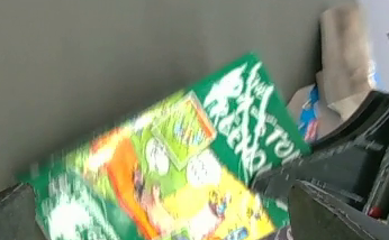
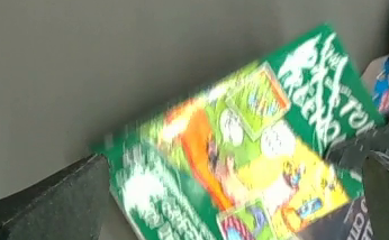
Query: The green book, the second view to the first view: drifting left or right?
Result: Left.
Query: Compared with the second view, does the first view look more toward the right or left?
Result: Right.
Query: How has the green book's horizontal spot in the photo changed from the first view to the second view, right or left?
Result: Right.
